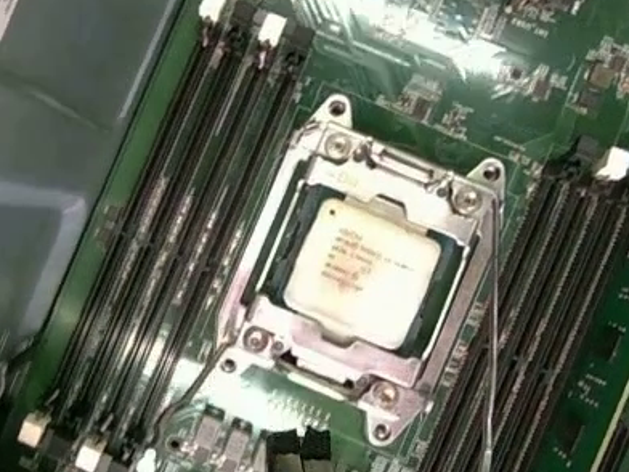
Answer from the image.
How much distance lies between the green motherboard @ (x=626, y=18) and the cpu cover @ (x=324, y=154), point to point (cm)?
around 11.2 centimeters
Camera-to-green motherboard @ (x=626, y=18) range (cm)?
around 22.3 centimeters
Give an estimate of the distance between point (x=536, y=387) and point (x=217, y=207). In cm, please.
around 12.0 centimeters
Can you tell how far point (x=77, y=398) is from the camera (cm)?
around 20.7 centimeters
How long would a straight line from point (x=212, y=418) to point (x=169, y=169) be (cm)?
around 8.4 centimeters
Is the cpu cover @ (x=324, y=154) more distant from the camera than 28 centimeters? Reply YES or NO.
NO
